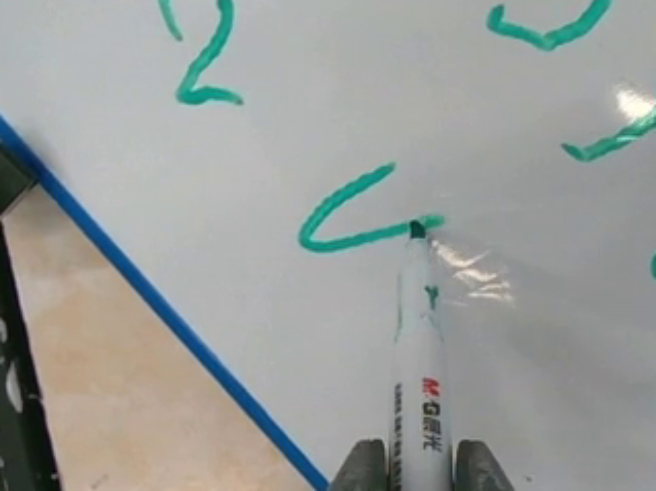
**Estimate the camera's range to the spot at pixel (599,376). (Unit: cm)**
17.4 centimeters

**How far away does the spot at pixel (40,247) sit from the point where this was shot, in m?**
0.269 meters

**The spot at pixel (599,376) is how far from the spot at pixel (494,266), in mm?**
31 millimeters

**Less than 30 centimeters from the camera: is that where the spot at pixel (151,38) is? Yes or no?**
yes

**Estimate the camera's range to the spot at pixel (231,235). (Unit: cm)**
21.3 centimeters

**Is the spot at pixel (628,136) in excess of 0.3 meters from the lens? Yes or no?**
no

